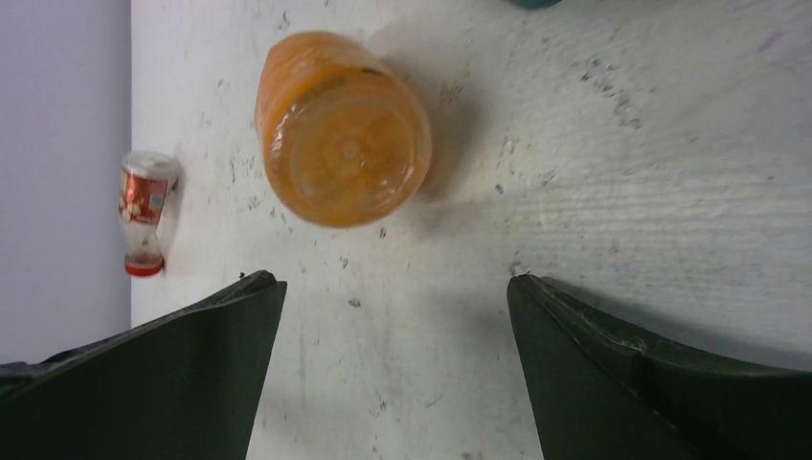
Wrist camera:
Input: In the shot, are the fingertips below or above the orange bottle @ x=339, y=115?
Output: below
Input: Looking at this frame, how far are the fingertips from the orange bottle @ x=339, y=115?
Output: 6.0 centimetres
